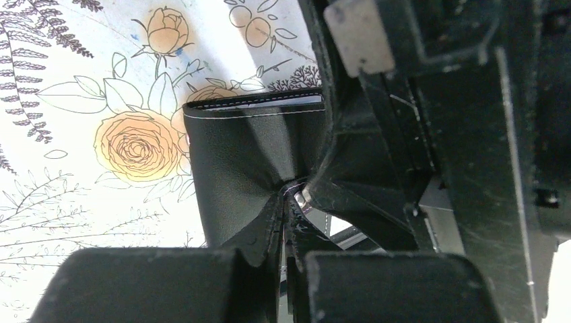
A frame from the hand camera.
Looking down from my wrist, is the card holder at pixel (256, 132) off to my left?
Yes.
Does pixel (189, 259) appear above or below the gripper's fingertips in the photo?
Below.
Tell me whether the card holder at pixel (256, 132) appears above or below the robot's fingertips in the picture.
Above.
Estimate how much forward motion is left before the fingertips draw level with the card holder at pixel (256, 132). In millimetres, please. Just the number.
17
